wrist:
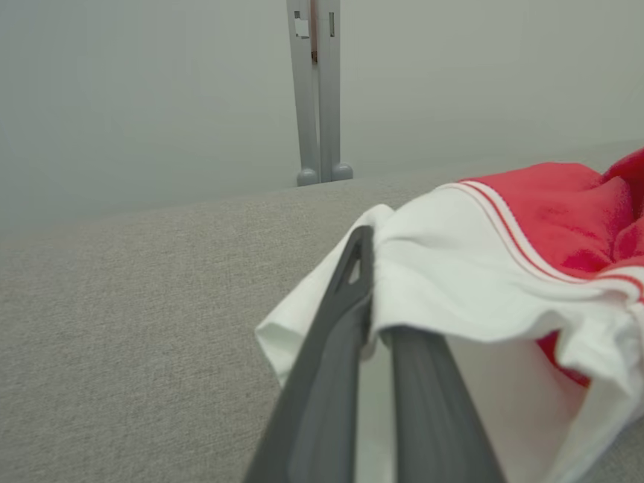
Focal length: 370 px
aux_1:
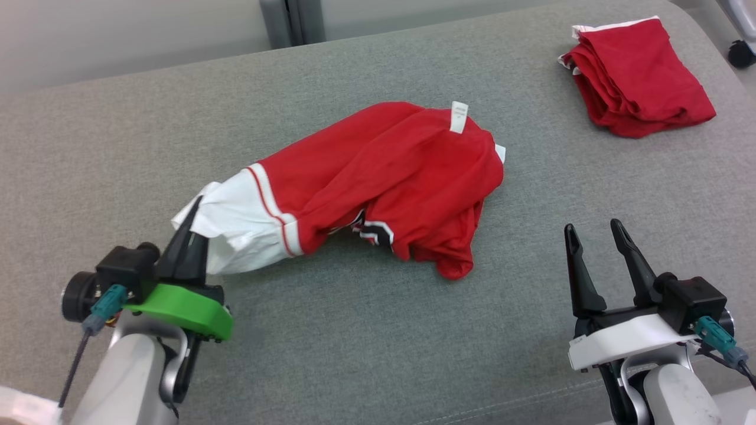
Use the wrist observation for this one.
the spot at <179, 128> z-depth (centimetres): 58.8
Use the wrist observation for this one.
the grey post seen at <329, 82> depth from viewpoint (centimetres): 60.3
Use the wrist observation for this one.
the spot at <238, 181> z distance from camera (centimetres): 66.7
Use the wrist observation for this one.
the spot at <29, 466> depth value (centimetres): 17.5
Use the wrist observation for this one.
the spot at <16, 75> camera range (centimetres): 49.6
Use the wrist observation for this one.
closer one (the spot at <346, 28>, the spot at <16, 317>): spot at <16, 317>
